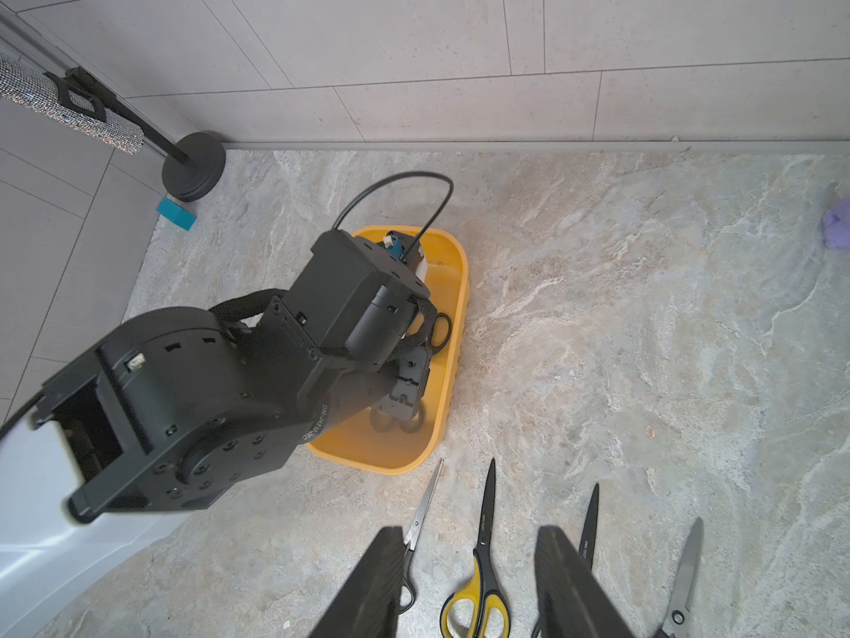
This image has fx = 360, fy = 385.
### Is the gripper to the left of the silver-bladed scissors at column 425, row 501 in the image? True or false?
false

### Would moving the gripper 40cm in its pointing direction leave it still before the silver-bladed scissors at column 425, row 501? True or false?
false

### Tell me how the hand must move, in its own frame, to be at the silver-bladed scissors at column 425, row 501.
left 5.0cm, down 24.6cm, forward 22.1cm

